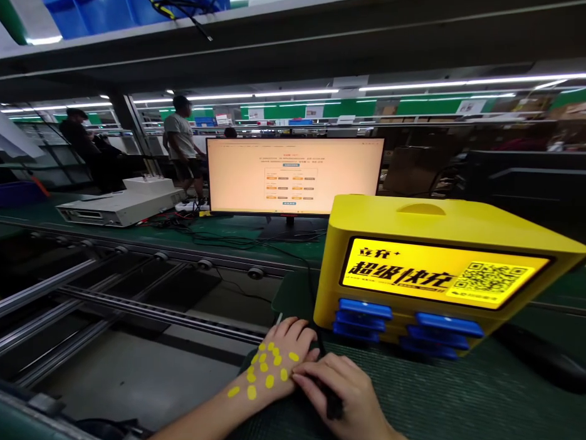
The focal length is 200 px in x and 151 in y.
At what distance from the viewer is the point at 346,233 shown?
232 millimetres

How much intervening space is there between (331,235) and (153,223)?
76.6 centimetres

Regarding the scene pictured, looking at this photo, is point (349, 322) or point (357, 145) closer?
point (349, 322)

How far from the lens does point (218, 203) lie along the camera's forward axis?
0.665m

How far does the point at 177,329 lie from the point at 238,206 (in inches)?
34.95

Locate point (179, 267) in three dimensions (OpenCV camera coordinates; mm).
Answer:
(-736, 409, 1243)

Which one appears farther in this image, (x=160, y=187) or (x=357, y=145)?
(x=160, y=187)

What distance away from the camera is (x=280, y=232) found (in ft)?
2.317

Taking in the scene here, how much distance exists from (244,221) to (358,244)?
2.075 feet

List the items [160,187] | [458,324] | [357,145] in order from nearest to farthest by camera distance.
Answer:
[458,324] → [357,145] → [160,187]

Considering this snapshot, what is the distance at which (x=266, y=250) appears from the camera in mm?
594

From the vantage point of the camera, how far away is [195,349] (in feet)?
3.072

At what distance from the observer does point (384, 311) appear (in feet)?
0.924

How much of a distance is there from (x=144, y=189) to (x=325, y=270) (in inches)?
36.86

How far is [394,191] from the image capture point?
213.4cm

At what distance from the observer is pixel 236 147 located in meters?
0.614

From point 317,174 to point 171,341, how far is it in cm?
123.8

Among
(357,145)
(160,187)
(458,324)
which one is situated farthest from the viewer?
(160,187)

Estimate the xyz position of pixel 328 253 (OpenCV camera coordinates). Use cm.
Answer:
(4.6, 6.0, 26.8)

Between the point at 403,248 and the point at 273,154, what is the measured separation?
0.533 m

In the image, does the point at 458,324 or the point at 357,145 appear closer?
the point at 458,324

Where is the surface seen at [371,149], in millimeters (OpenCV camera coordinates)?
(228, -273, 603)

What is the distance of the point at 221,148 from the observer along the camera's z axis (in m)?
0.613
